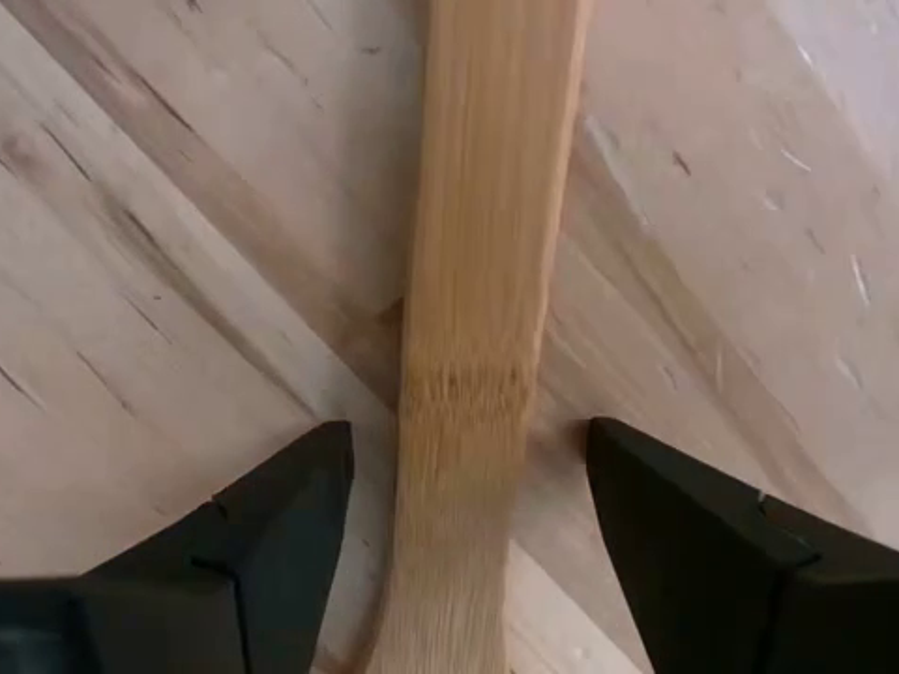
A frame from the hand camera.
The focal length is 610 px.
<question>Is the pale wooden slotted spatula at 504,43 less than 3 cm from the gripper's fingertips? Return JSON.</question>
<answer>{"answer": false}</answer>
